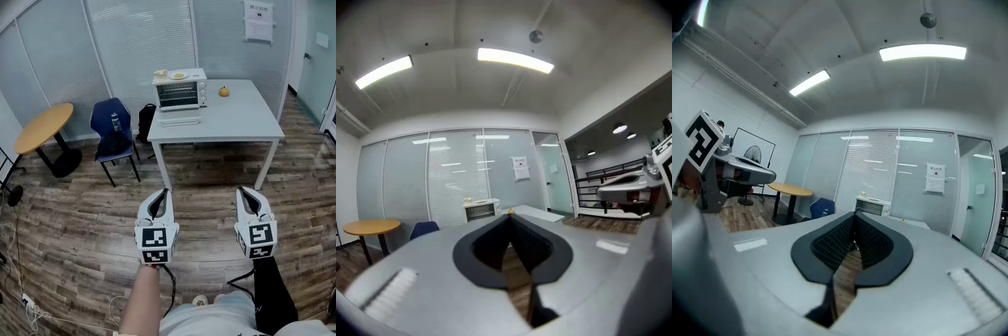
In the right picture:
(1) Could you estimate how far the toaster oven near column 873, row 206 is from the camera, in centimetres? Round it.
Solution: Maybe 102 centimetres.
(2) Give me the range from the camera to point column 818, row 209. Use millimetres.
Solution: Close to 1523 millimetres.
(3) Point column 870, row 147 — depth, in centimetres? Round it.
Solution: Approximately 185 centimetres.
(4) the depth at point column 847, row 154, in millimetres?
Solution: 2110 millimetres or so.
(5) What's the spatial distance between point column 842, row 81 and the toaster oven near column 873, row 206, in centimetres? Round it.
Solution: Estimated: 296 centimetres.
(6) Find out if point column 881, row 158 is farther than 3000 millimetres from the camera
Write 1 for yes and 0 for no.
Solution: 0
